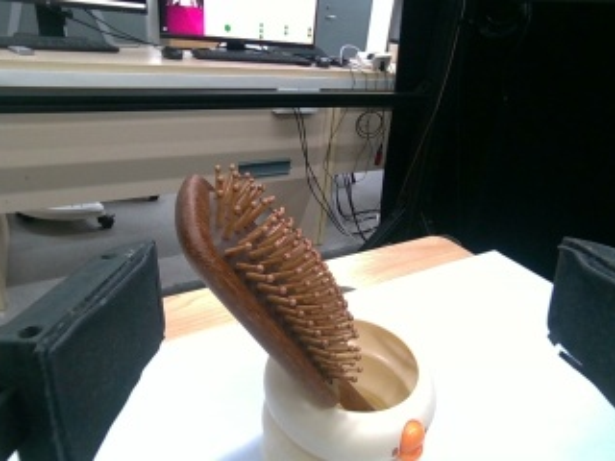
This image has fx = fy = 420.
Between the brush seen at x=268, y=279 and the spot at x=427, y=112, the nearer to the camera turns out to be the brush seen at x=268, y=279.
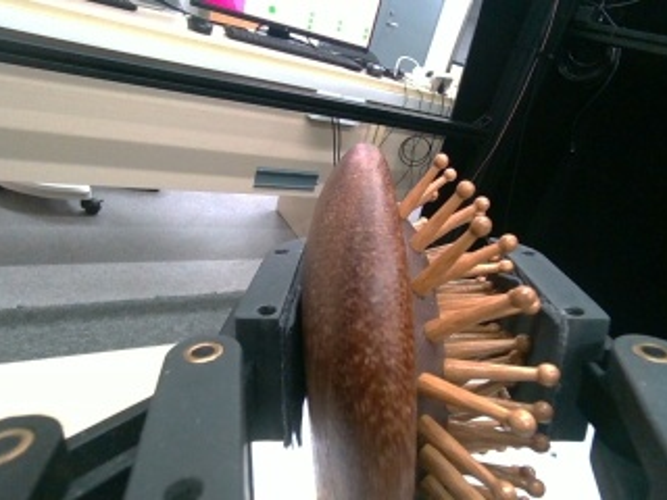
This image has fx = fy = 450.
Between the spot at x=353, y=311 and the spot at x=94, y=144, the nearer to the camera turns out to be the spot at x=353, y=311.
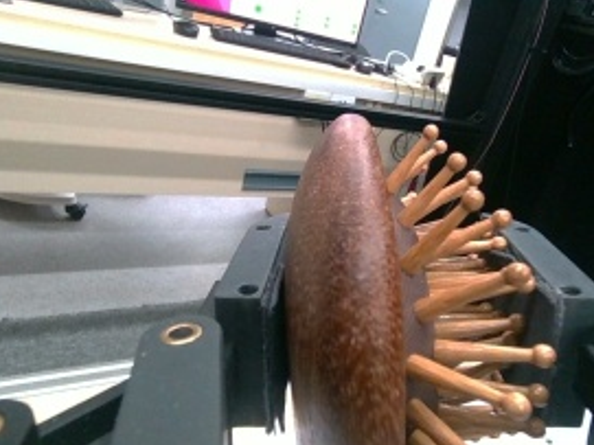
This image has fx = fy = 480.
Between the spot at x=336, y=62 and the spot at x=176, y=347, the nearer to the camera turns out to be the spot at x=176, y=347.
